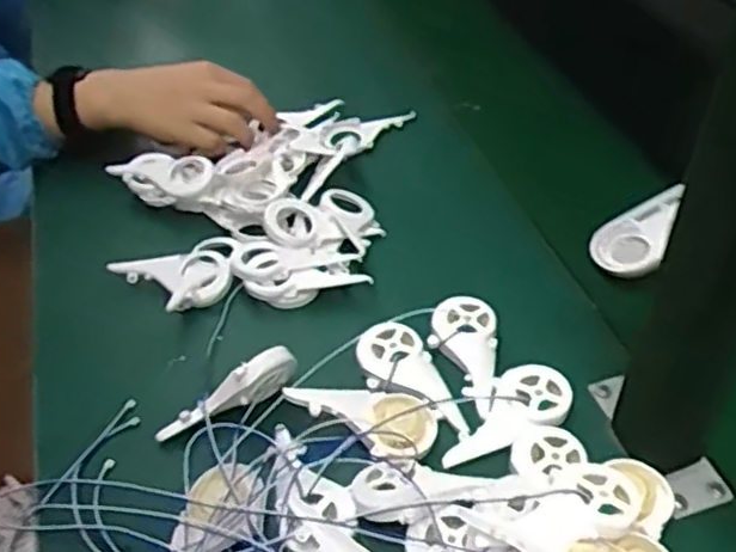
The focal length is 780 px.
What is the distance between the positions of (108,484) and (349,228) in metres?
0.26

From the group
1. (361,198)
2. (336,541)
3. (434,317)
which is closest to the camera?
(336,541)

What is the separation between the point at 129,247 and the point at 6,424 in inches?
18.70

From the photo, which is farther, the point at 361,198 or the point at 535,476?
the point at 361,198

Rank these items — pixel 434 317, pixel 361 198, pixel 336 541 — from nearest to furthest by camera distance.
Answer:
pixel 336 541, pixel 434 317, pixel 361 198

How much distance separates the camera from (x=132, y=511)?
17.32 inches

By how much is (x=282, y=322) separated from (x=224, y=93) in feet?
0.79

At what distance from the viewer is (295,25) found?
3.577ft

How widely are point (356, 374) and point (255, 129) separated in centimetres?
31.2

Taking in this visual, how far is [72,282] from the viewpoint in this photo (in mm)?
707

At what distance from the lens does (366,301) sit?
0.57 m

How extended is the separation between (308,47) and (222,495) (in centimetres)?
75.4

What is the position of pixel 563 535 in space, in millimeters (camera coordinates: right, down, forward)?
(101, 134, 402)

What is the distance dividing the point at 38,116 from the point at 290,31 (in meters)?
0.48

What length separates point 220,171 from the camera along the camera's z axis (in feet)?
2.16

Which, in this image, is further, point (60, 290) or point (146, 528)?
point (60, 290)

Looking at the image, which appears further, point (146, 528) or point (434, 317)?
point (434, 317)

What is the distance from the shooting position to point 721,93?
0.33 meters

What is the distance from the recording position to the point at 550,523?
16.05 inches

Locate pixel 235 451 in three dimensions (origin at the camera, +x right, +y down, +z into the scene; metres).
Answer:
(-0.077, 0.103, 0.460)

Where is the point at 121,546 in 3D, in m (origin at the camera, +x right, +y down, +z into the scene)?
(-0.138, 0.151, 0.438)

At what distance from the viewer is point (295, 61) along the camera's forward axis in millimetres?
1031

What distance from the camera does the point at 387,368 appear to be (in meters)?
0.52
